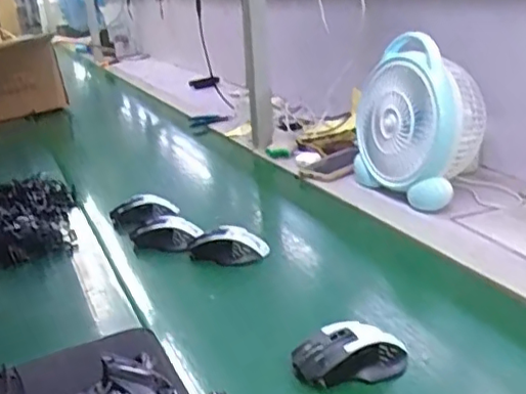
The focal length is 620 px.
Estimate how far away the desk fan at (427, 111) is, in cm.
102.6
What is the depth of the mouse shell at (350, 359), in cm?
62.5
